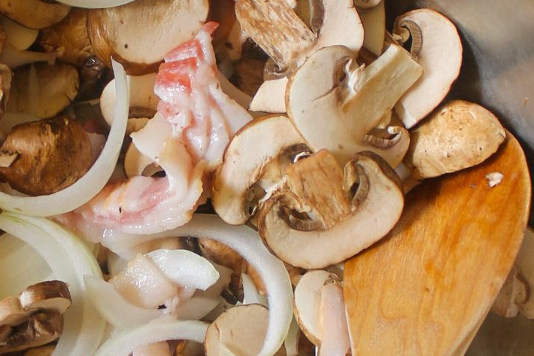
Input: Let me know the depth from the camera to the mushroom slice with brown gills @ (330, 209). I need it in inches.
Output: roughly 12.2 inches
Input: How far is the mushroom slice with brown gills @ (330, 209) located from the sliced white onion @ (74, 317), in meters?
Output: roughly 0.092 meters
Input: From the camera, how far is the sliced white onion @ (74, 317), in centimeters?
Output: roughly 33.6 centimeters
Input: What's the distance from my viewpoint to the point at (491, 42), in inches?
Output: roughly 12.1 inches
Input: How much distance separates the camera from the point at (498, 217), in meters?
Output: roughly 0.302 meters
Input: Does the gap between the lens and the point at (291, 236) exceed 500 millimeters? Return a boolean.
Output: false
